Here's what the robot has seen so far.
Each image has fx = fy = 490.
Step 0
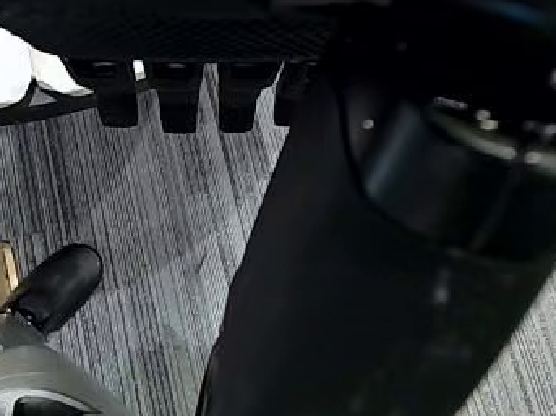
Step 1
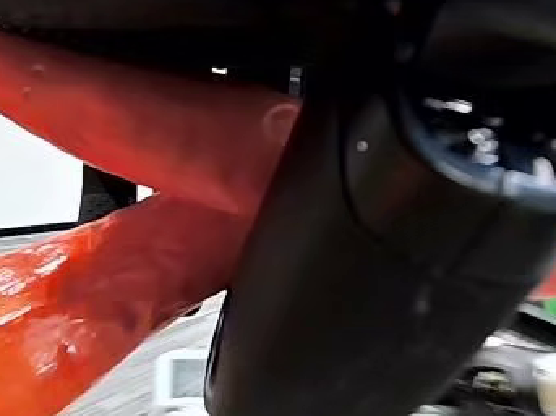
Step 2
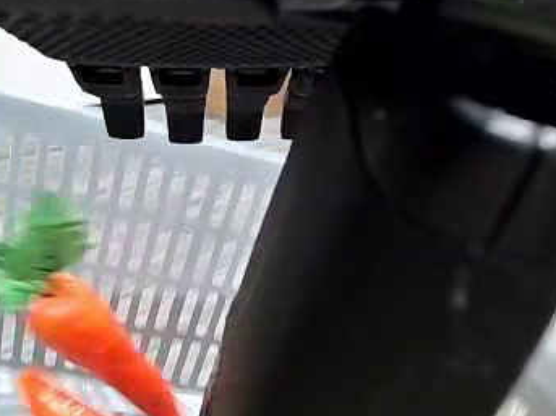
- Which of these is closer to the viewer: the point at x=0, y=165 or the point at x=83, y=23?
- the point at x=83, y=23
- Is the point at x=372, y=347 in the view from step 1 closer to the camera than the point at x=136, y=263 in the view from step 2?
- yes
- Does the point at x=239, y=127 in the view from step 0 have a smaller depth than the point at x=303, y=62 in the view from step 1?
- no
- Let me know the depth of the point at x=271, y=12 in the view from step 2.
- 61 mm
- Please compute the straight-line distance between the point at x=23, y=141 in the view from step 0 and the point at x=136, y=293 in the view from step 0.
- 259 mm
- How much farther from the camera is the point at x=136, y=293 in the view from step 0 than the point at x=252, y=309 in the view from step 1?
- 571 mm
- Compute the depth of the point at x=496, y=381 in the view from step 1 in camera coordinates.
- 433 mm
